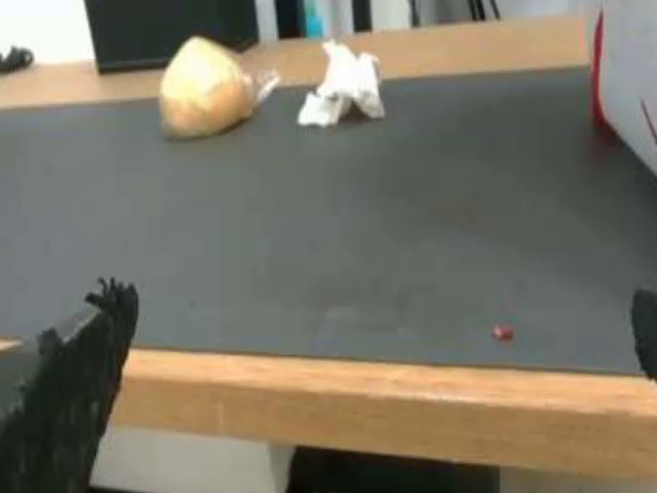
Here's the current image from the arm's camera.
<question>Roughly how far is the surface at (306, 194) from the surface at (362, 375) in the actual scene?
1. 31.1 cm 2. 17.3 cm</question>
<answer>2</answer>
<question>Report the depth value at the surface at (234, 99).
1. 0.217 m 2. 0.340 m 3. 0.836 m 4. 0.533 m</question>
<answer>4</answer>
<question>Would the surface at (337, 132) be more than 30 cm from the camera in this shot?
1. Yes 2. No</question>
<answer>1</answer>
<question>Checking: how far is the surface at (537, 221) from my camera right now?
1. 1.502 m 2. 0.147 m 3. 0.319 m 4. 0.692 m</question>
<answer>3</answer>
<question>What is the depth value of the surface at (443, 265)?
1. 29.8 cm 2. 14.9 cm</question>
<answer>1</answer>
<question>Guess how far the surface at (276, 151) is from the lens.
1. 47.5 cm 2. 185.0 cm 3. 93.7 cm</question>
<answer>1</answer>
